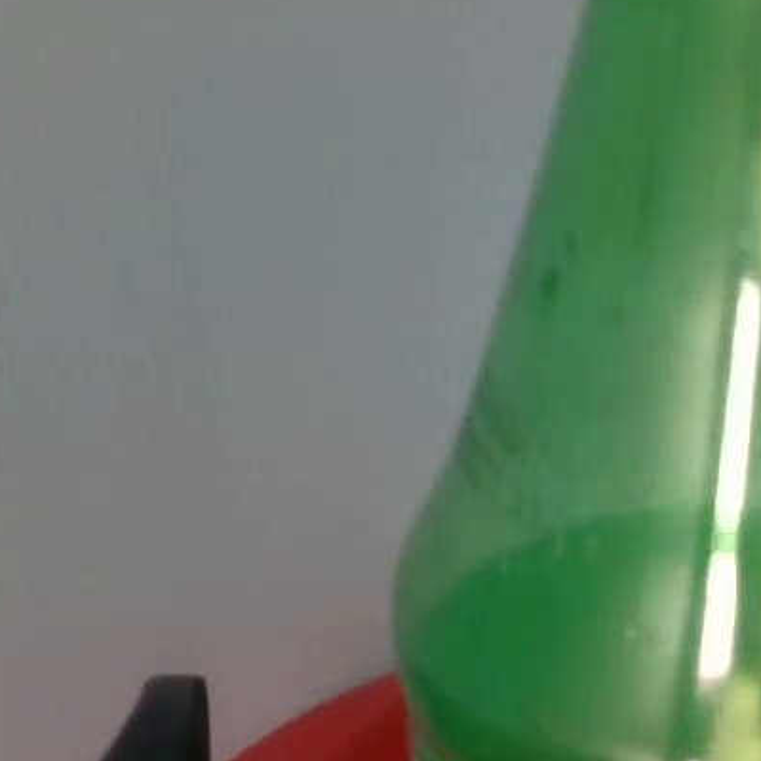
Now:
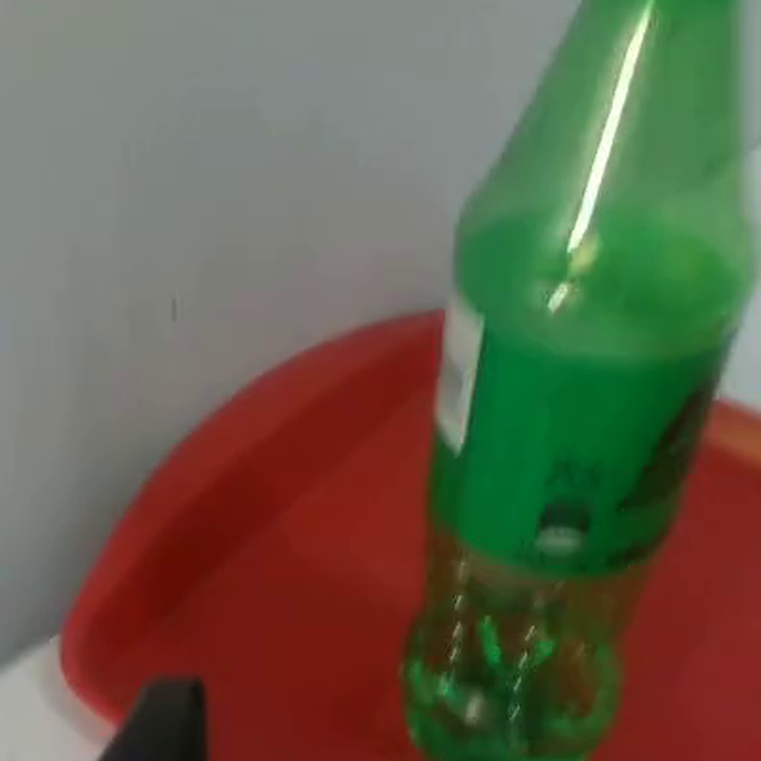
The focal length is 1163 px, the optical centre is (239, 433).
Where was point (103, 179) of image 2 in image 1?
out of view
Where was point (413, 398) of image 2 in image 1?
out of view
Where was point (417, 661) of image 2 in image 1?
out of view
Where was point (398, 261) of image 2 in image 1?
[334, 600]
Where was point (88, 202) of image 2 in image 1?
out of view
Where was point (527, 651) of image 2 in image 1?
out of view
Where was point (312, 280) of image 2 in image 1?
[204, 653]
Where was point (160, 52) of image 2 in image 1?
out of view
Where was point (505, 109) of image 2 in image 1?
[444, 367]
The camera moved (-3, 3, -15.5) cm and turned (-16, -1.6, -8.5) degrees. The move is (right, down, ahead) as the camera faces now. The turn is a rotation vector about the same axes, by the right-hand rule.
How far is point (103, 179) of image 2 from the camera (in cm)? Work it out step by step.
Same point in image 1: out of view, so can't triangulate
Depth ≈ 34.0 cm
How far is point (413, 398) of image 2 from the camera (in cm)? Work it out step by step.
Same point in image 1: out of view, so can't triangulate
Depth ≈ 46.6 cm
